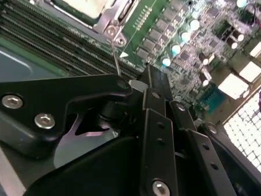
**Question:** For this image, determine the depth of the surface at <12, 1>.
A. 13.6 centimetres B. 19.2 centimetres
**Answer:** B.

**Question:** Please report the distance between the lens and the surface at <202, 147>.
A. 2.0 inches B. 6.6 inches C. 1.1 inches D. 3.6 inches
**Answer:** D.

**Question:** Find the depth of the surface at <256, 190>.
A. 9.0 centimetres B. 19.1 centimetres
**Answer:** A.

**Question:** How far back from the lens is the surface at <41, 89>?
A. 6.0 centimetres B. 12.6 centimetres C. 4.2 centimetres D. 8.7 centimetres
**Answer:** D.

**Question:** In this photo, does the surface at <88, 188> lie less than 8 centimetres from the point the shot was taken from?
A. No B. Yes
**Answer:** B.

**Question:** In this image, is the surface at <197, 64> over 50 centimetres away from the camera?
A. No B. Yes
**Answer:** A.

